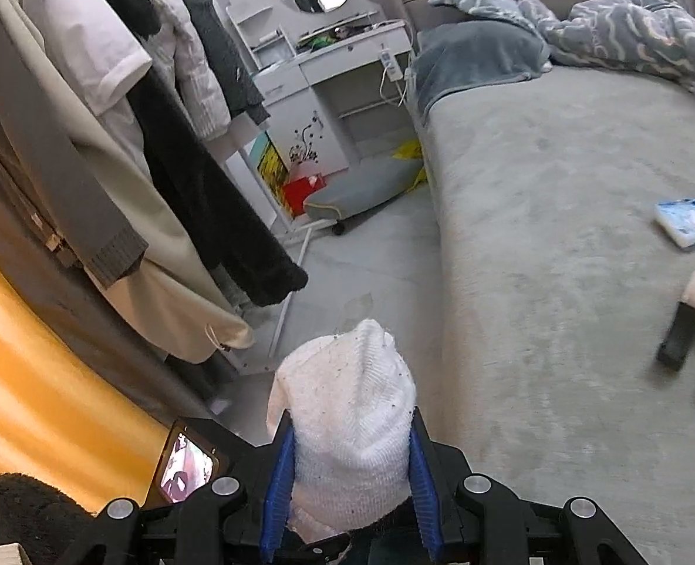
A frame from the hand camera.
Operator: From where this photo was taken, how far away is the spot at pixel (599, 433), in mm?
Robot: 155 millimeters
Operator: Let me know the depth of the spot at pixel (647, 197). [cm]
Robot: 27.4 centimeters
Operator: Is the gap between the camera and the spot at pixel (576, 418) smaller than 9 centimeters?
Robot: nope
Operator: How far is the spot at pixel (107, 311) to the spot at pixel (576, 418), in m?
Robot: 0.716 meters
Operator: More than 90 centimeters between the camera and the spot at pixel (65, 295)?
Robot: nope
